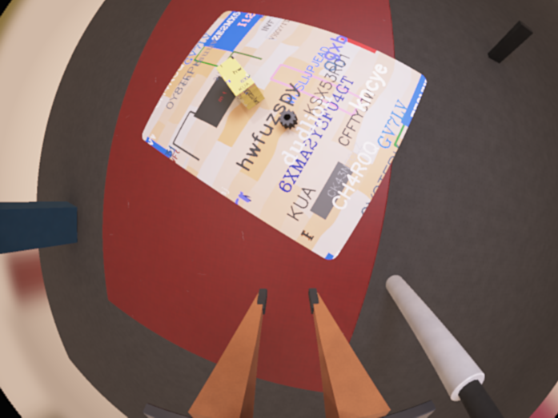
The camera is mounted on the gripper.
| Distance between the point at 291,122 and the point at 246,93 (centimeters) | 7.5 |
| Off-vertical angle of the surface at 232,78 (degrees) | 90 |
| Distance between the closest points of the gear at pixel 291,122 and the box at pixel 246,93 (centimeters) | 4.5 |
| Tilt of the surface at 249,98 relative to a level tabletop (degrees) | 90 |
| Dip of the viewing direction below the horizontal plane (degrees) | 77 |
